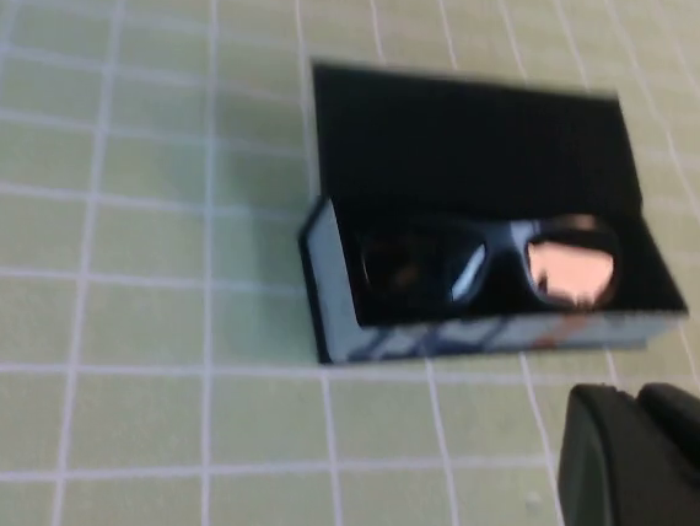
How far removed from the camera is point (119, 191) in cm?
31.8

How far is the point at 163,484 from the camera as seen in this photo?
0.830ft

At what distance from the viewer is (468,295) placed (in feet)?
0.978

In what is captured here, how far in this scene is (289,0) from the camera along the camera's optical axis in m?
0.434

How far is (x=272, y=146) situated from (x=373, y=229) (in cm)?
9.0

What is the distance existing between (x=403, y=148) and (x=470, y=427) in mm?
119

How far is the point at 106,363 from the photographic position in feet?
0.891

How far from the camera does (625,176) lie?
353mm

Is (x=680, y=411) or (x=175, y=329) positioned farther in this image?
(x=175, y=329)

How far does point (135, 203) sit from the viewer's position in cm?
31.7

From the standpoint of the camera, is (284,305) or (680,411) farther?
(284,305)

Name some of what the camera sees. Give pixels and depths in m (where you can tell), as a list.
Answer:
- case (473, 139): 0.330 m
- glasses (483, 258)

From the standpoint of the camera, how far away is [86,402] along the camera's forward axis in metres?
0.261

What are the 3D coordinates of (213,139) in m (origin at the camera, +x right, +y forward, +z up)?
(-0.065, 0.351, 0.058)

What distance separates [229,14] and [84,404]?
9.47 inches

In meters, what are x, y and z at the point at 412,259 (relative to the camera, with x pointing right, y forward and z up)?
(0.025, 0.298, 0.001)

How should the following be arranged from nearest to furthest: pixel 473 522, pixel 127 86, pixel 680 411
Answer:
1. pixel 680 411
2. pixel 473 522
3. pixel 127 86

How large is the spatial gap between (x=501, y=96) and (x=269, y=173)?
114 millimetres
